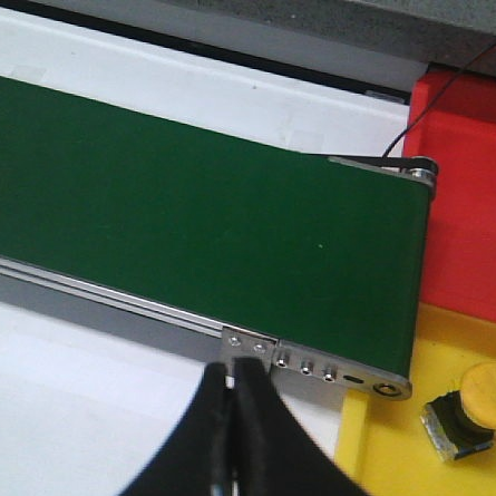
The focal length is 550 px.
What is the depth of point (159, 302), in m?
0.331
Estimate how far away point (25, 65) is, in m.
0.541
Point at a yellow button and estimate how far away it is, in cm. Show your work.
Pixel: (495, 396)
Opposite edges: (495, 363), (495, 429)
Size in the image = 429 − 363 = 66 px
True size ≈ 3.6 cm
Distance = focal length × true size / size in the image = 550 × 3.6 / 66 = 30.0 cm
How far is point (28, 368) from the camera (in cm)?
37.7
